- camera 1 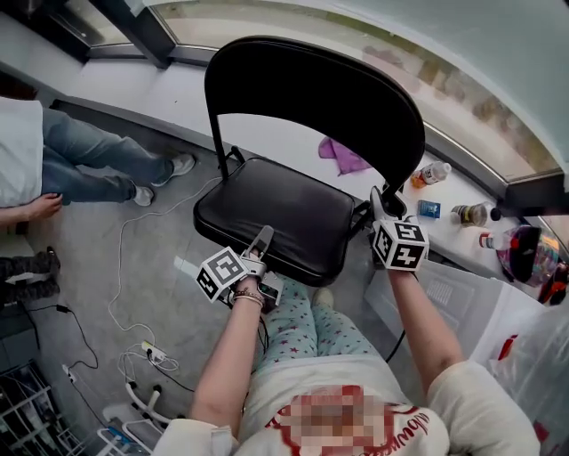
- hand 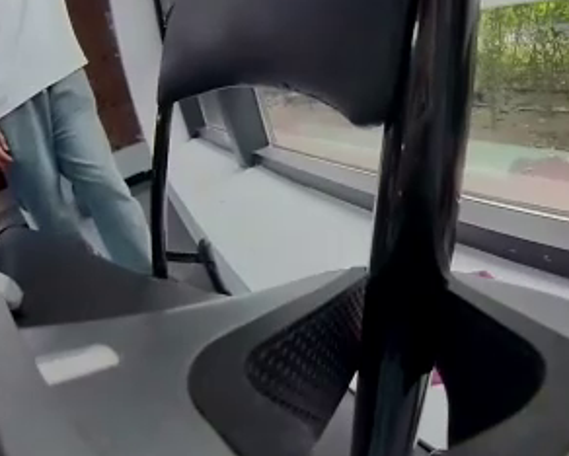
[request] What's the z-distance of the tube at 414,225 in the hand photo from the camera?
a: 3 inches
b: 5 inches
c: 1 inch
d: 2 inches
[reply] a
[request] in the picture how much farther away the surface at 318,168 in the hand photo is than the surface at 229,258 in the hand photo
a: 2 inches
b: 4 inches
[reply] b
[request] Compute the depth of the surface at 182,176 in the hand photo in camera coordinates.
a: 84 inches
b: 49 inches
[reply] b
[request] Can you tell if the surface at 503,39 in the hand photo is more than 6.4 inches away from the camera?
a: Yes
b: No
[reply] a
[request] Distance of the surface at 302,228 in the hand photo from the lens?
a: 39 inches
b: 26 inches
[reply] b
